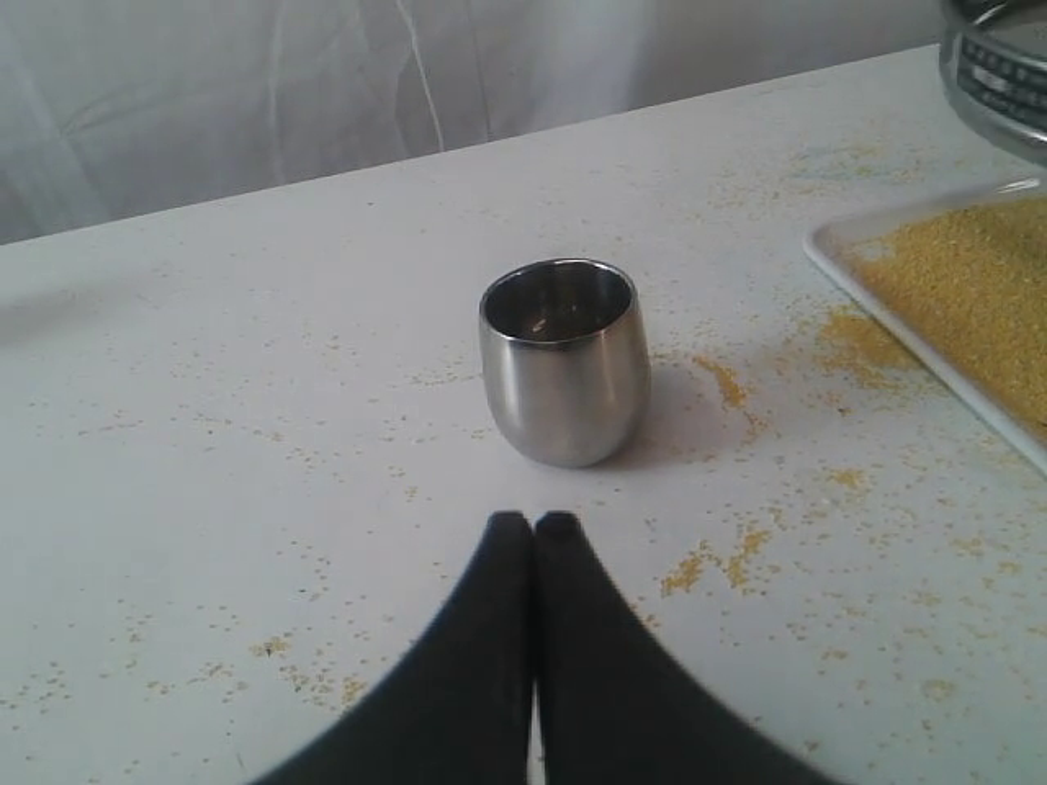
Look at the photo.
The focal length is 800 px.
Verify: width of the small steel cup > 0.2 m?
no

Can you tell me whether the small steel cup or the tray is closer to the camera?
the small steel cup

